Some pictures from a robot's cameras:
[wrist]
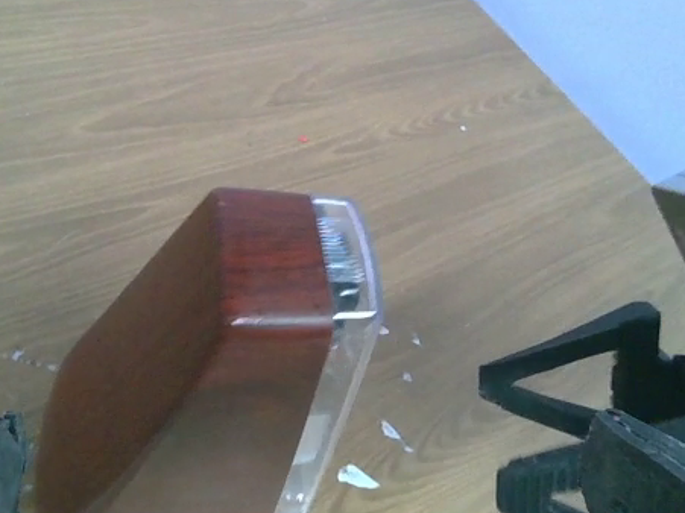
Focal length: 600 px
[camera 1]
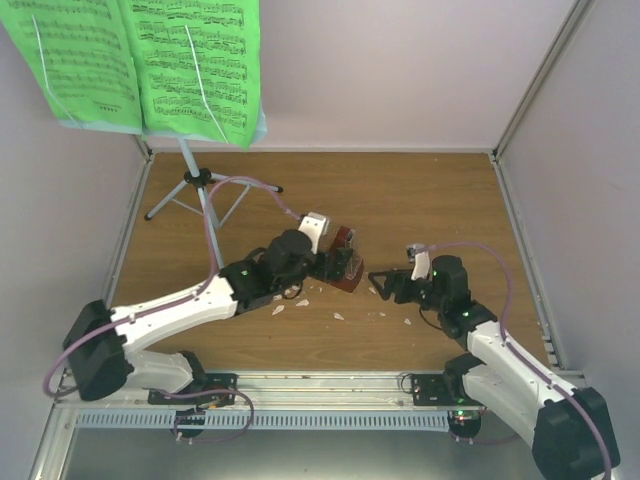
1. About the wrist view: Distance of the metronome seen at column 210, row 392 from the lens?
13.3 centimeters.
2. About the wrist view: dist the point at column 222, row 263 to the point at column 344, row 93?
38.2 centimeters.
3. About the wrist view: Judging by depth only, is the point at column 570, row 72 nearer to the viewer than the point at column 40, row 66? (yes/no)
No.
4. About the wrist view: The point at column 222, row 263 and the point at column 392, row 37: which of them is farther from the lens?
The point at column 392, row 37.
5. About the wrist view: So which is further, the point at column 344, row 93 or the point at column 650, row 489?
The point at column 344, row 93.
